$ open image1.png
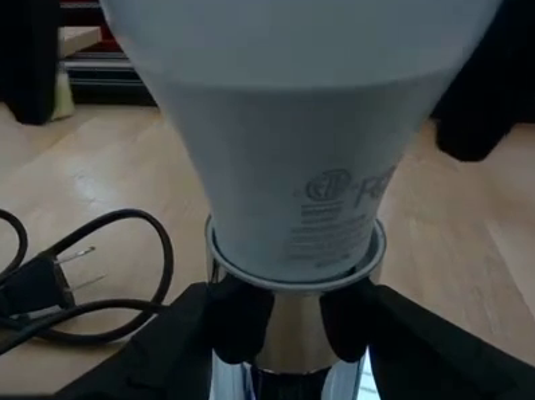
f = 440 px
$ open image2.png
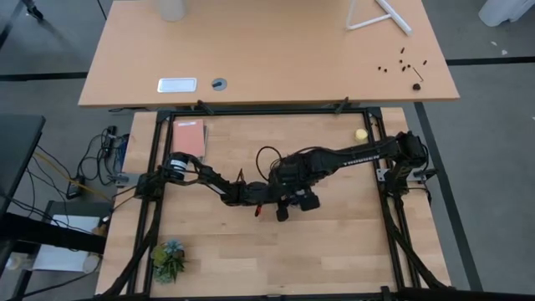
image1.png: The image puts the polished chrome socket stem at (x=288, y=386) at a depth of 3.8 inches.
